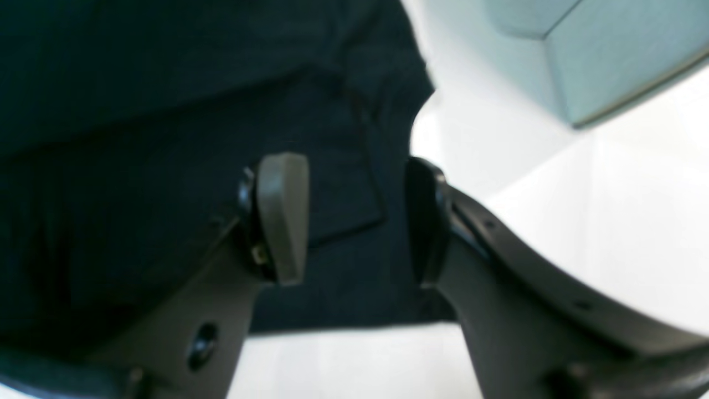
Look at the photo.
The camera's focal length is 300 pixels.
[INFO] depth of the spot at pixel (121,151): 8 inches
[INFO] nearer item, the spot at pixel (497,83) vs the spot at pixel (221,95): The spot at pixel (221,95)
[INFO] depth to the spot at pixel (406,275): 9 inches
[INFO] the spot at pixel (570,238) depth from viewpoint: 10 inches
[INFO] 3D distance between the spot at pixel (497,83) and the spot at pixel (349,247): 8 inches
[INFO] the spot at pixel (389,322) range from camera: 8 inches
